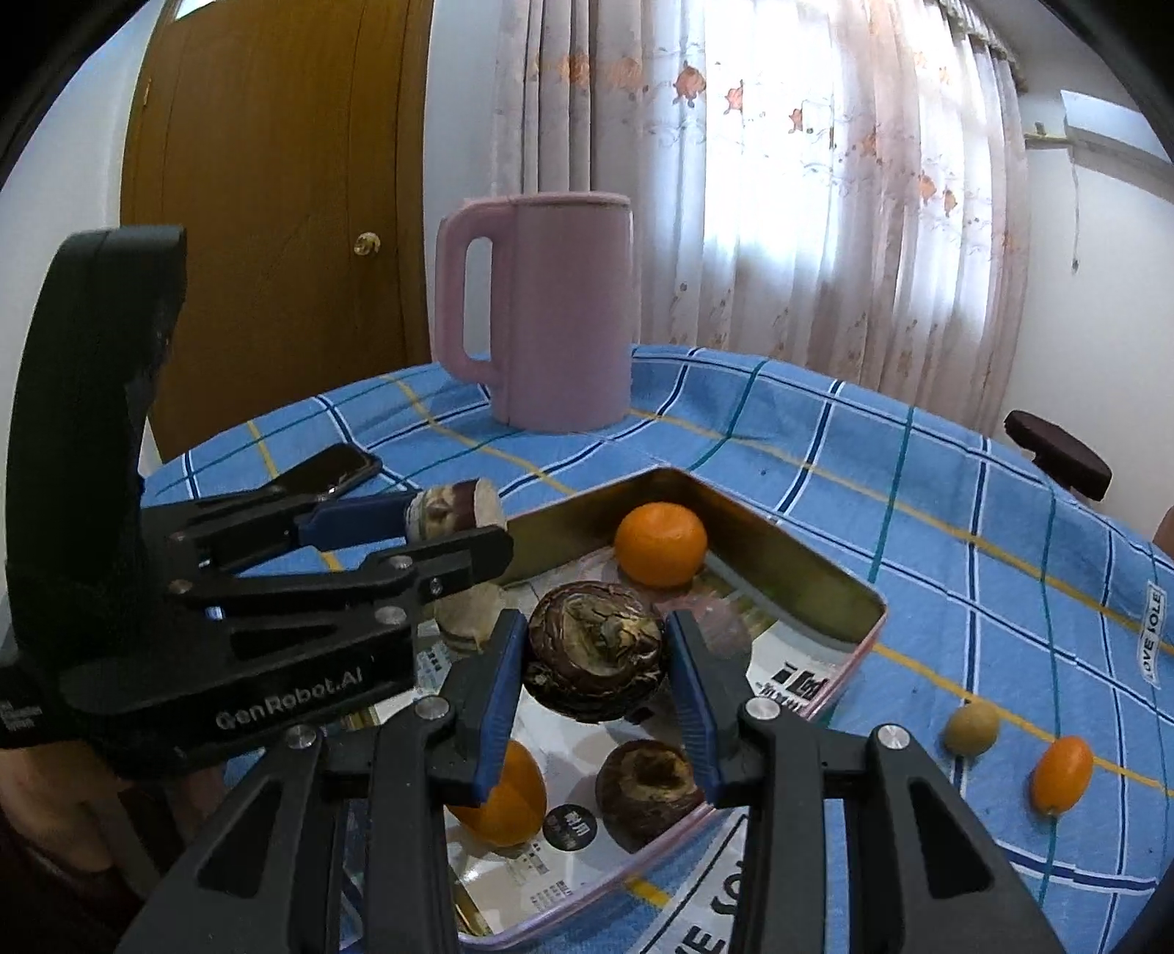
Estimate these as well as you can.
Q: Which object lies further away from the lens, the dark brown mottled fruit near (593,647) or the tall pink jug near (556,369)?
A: The tall pink jug, I'd say.
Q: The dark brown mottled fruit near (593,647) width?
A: Looks like 3.4 cm.
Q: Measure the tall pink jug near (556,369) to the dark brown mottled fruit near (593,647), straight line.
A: Looks like 30.9 cm.
